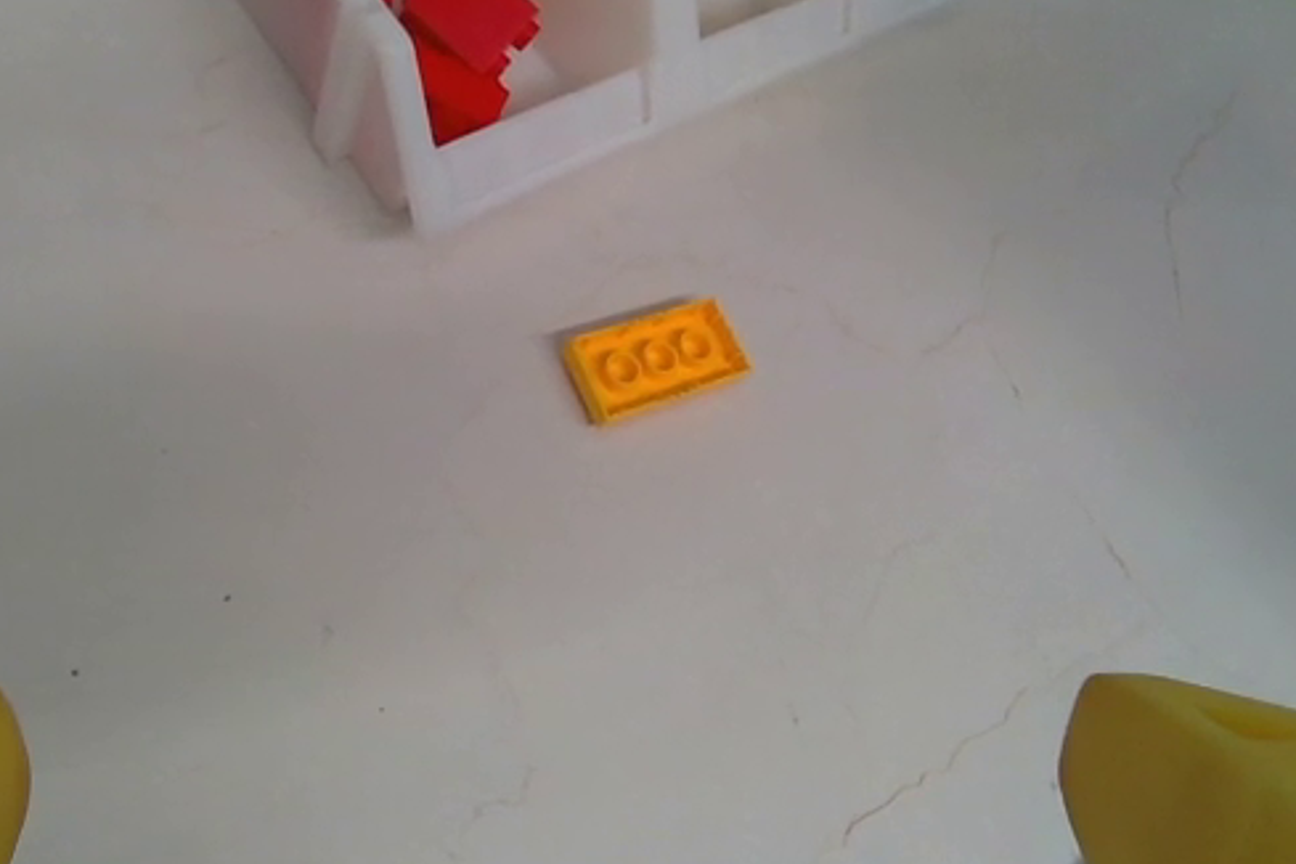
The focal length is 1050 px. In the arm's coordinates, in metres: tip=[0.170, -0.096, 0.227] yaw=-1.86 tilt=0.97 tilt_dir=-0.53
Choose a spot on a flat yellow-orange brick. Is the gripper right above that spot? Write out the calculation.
Flat yellow-orange brick: at (658, 359)
Where the gripper would land: (278, 841)
Gap right in the image ≈ 0.115 m
Gap up in the image ≈ 0.156 m
Image right, in the arm's axes = (cos(yaw), sin(yaw)) = (cos(-1.86), sin(-1.86)) = (-0.285, -0.958)
Image up, in the arm's axes = (-sin(yaw), cos(yaw)) = (0.958, -0.285)
Move = gap right × image right + gap up × image up = 0.115 × (-0.285, -0.958) + 0.156 × (0.958, -0.285) = (0.117, -0.155) m
Target = tip + move = (0.170, -0.096) + (0.117, -0.155) = (0.287, -0.251) m
Length of the move = √(0.117² + (-0.155)²) = 0.194 m
Lined up (within 0.02 m)? 0.194 ≥ 0.02, so no
